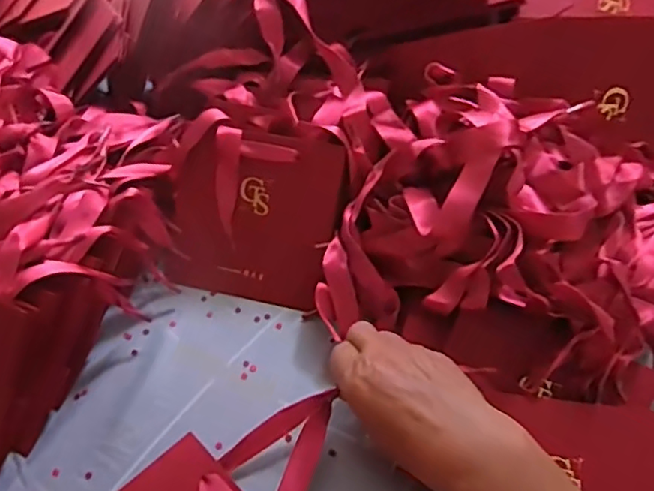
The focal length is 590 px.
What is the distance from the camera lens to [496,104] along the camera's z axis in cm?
47.0

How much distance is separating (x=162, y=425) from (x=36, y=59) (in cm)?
40.2

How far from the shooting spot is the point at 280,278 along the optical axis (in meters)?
0.502

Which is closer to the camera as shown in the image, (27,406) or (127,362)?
(27,406)

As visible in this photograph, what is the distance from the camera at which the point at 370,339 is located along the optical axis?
386 mm

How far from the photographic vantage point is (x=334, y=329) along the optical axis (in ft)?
1.510

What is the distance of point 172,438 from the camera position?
42.4 centimetres

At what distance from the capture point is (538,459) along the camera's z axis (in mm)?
314

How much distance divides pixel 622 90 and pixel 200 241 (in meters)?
0.382

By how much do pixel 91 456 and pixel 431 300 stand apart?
27.2 cm

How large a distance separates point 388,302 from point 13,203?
0.299 meters

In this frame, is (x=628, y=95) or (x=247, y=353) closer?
(x=247, y=353)

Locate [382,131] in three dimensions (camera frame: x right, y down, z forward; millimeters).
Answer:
(43, -91, 489)

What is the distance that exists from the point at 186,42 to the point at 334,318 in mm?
305

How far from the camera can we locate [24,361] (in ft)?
1.286

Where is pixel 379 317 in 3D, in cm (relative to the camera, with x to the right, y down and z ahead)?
(4.0, 5.7, 46.1)

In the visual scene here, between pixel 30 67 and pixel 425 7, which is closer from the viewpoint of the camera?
pixel 425 7

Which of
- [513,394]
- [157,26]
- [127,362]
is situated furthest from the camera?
[157,26]

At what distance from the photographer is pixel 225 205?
50.1 cm

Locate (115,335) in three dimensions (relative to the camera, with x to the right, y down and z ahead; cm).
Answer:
(-17.8, 7.6, 48.0)

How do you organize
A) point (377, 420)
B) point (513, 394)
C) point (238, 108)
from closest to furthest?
1. point (377, 420)
2. point (513, 394)
3. point (238, 108)

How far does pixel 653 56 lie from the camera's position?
20.81 inches

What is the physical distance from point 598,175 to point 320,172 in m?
0.204
